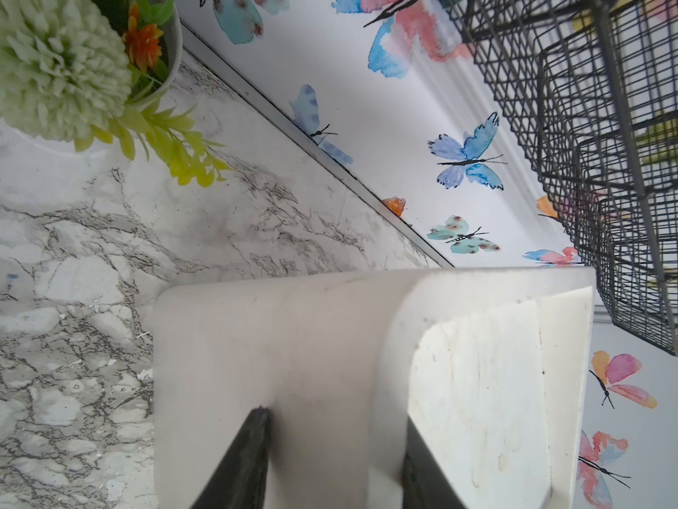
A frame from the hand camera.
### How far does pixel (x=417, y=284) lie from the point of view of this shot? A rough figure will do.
73 mm

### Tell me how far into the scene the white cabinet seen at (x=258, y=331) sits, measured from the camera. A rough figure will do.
98 mm

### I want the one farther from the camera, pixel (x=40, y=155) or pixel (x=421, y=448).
pixel (x=40, y=155)

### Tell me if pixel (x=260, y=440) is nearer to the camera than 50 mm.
no

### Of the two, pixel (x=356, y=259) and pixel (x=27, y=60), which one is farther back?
pixel (x=356, y=259)

